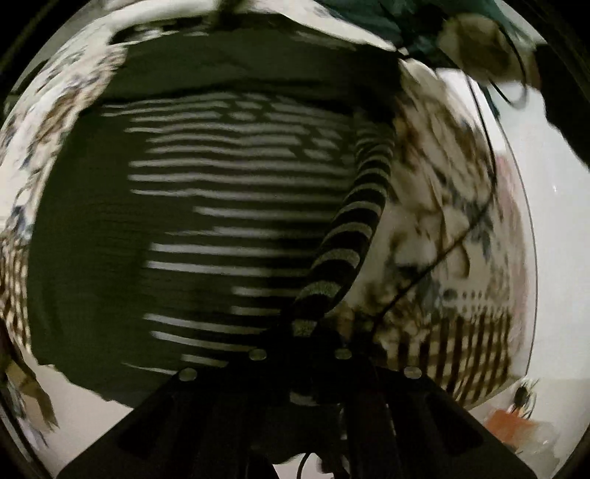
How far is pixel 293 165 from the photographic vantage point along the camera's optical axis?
19.6cm

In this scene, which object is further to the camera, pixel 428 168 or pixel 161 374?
pixel 428 168

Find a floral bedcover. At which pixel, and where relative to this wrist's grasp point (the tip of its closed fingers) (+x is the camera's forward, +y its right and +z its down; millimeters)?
[442, 177], offset (100, 185, -128)

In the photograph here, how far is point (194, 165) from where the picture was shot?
0.604ft

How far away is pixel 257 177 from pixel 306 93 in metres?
0.129

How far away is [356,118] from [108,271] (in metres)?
0.301

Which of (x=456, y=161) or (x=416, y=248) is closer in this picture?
(x=416, y=248)

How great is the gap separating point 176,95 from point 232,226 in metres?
0.200

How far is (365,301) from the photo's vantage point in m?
0.184

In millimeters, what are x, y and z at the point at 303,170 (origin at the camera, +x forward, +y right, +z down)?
(196, 6, -72)

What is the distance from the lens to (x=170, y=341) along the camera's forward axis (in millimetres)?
151

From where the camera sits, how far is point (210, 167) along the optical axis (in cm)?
18.5

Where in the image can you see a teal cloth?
[387,22]

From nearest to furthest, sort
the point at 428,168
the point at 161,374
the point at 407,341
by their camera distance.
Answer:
1. the point at 161,374
2. the point at 407,341
3. the point at 428,168

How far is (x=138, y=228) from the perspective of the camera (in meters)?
0.164

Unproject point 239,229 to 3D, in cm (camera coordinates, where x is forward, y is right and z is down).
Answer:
(17.7, -4.6, -1.7)

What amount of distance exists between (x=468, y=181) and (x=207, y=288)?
1.152 ft

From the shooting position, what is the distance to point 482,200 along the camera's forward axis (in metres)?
0.241

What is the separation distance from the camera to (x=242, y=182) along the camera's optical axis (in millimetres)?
186
